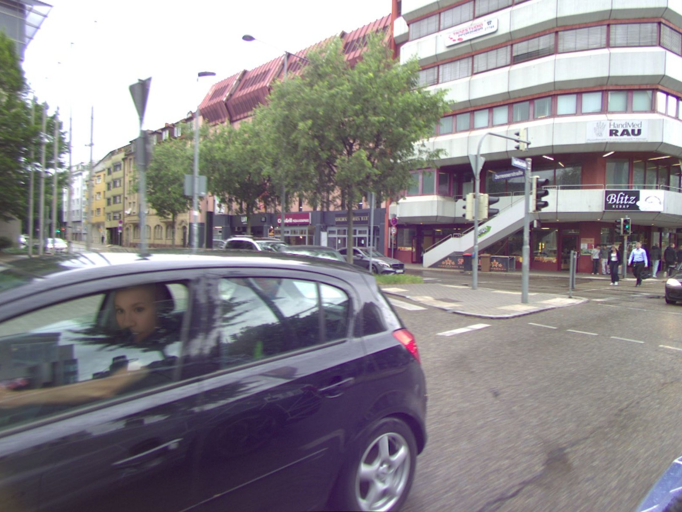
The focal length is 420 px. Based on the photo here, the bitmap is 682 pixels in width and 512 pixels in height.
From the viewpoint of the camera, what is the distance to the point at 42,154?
20088 mm

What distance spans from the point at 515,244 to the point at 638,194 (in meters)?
7.74

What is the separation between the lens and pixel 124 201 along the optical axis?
68.2 meters

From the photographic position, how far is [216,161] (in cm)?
2014

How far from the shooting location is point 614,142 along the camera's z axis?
22.7 metres

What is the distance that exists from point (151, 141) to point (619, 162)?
86.8 feet

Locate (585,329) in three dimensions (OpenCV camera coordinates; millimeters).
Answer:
(4392, 1268, 7552)

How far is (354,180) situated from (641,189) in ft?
56.5

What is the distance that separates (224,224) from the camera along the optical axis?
48360mm

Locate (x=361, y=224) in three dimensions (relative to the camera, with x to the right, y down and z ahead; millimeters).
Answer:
(1800, -2642, 36276)

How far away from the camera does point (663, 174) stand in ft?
90.5

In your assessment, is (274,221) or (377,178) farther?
(274,221)

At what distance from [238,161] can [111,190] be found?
62.6 m

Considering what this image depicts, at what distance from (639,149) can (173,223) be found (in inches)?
1984

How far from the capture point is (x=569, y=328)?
7719 millimetres

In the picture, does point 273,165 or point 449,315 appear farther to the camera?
point 273,165

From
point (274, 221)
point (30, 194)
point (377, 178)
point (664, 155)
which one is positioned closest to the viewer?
point (377, 178)

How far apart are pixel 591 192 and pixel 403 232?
49.3 feet

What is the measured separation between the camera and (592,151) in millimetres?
23940

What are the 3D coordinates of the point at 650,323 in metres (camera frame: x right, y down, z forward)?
(5.93, 1.25, 8.02)

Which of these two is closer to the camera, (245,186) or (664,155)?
(245,186)

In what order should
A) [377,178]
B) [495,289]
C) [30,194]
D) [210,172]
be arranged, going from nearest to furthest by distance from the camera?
1. [495,289]
2. [377,178]
3. [210,172]
4. [30,194]

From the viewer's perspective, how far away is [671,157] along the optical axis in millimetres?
24948
